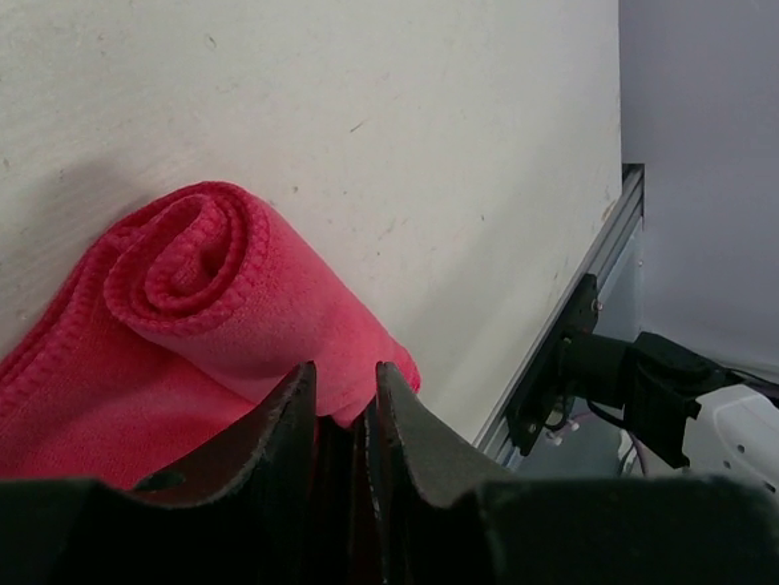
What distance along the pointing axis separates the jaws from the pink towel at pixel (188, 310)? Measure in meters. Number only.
0.007
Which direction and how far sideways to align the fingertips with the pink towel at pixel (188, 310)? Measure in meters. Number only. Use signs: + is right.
-0.043
